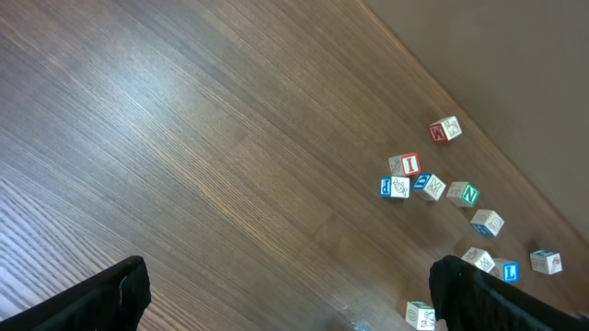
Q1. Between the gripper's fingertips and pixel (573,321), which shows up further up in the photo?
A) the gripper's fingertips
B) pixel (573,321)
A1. A

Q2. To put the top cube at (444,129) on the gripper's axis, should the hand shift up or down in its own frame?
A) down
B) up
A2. A

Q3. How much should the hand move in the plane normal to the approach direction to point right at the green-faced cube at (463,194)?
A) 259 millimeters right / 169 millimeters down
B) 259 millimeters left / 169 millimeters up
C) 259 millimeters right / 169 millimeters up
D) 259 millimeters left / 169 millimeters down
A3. A

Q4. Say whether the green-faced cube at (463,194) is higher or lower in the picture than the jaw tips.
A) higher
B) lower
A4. A

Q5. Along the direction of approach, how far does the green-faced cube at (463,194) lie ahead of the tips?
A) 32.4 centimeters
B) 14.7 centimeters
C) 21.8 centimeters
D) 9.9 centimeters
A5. A

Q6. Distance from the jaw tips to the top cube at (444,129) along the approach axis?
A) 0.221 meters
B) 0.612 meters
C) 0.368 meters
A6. C

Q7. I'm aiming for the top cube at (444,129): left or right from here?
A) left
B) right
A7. B

